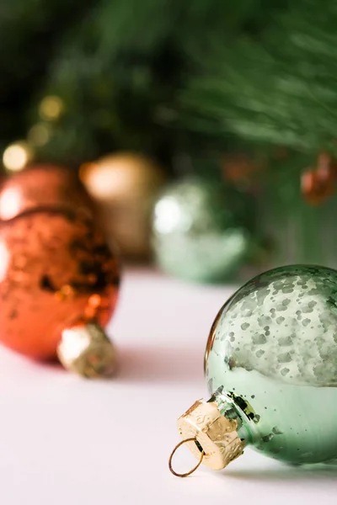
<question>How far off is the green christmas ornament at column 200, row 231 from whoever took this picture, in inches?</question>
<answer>That's 22.1 in.</answer>
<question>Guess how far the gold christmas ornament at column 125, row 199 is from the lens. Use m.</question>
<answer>It's roughly 0.625 m from the lens.</answer>
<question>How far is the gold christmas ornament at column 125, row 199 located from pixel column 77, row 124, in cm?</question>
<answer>That's roughly 7.0 cm.</answer>
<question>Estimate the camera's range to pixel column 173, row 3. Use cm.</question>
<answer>About 64.3 cm.</answer>
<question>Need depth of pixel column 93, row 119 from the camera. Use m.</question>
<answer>Close to 0.669 m.</answer>
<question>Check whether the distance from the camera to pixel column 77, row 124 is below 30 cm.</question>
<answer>No</answer>
